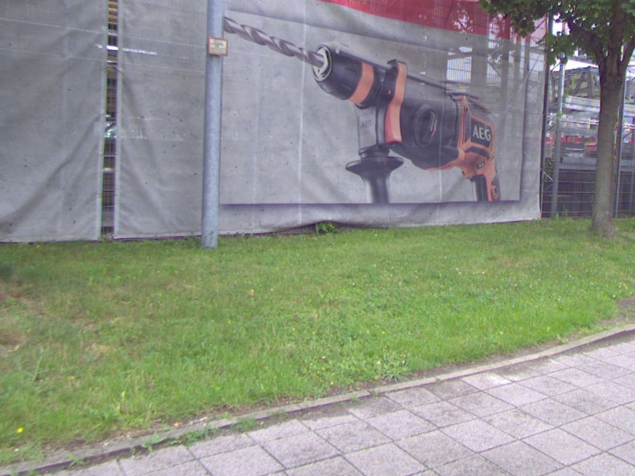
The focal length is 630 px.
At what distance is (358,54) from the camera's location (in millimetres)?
9462

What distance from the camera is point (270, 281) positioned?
6.12m

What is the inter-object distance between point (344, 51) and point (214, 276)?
4.49m

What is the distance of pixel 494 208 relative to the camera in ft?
37.1

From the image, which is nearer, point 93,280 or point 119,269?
point 93,280

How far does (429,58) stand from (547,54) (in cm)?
306

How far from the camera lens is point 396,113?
9.96m

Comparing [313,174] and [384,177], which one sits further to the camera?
[384,177]

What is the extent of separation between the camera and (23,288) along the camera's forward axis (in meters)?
5.46

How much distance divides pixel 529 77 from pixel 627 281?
5931mm

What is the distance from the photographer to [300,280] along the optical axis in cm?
621

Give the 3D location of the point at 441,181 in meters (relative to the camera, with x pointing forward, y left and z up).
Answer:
(10.56, -2.12, 0.92)

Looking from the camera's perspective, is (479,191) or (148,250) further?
(479,191)

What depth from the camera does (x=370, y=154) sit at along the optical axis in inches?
387

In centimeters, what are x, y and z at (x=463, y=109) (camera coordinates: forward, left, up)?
(1061, -254, 215)

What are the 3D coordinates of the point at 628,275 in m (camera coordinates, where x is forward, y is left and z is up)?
(6.81, -3.50, -0.42)

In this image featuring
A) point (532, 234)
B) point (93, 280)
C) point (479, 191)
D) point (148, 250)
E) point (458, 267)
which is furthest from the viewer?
point (479, 191)

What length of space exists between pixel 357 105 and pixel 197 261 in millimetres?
3896

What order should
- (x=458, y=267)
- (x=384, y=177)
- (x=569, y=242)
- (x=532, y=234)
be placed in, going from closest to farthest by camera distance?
1. (x=458, y=267)
2. (x=569, y=242)
3. (x=532, y=234)
4. (x=384, y=177)

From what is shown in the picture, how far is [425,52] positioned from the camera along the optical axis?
32.9 feet

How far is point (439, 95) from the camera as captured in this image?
10.3 metres

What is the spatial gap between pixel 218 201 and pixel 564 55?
814cm

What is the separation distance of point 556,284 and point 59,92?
236 inches
